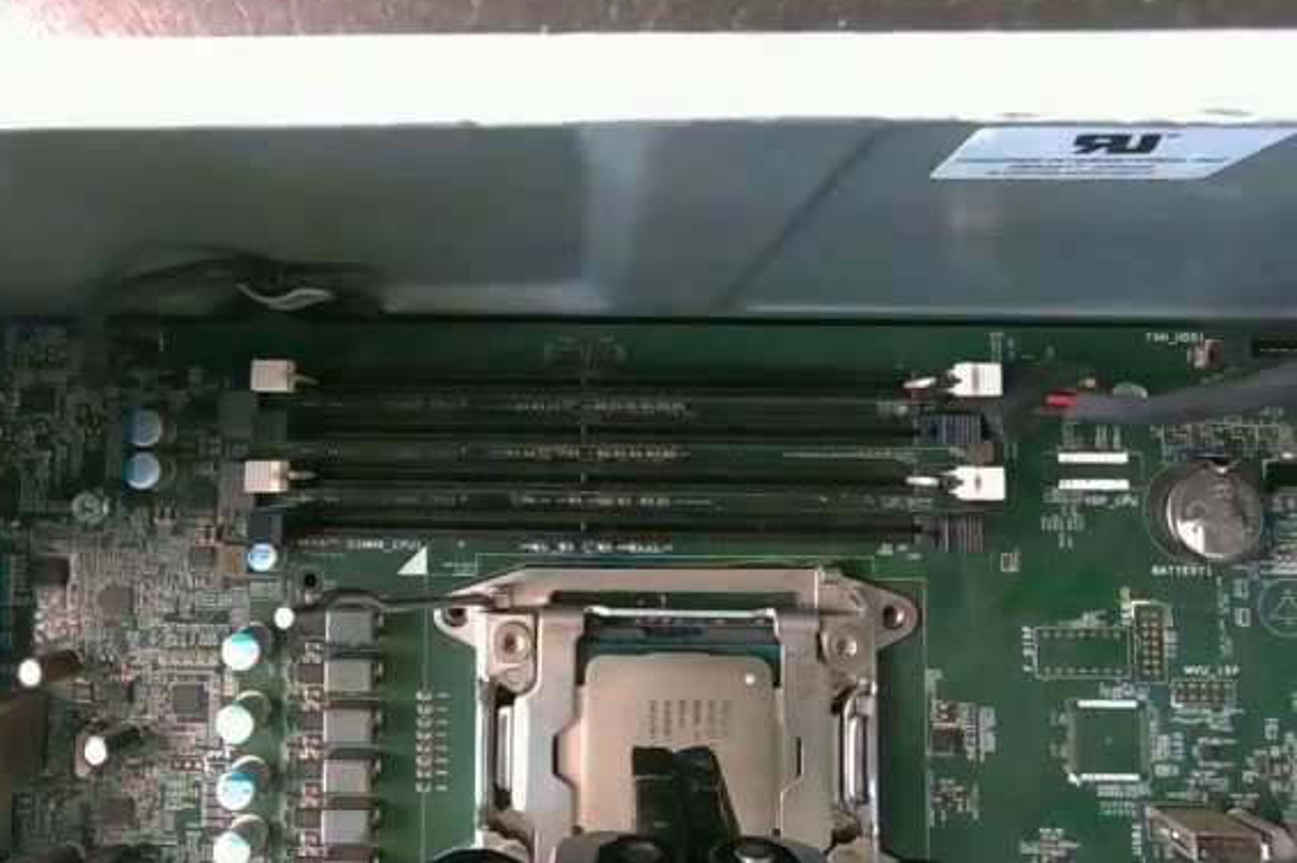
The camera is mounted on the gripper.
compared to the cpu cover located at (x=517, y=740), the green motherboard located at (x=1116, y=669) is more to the right in this shot.
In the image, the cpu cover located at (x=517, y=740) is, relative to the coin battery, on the left.
